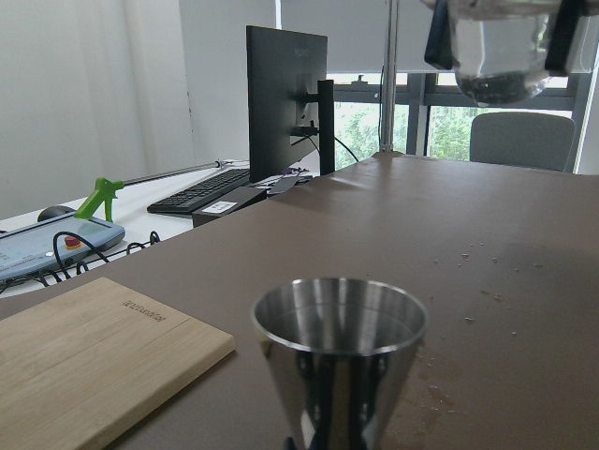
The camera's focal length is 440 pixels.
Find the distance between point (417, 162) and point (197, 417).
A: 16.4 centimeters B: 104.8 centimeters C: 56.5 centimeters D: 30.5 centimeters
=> B
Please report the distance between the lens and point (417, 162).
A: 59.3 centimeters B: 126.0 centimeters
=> B
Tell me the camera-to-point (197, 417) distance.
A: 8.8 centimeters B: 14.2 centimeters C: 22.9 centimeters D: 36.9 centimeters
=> D
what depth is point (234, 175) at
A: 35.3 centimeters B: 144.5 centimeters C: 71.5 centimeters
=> B
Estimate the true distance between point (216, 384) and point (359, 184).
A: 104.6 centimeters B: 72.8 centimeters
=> B
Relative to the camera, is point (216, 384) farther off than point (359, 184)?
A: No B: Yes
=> A
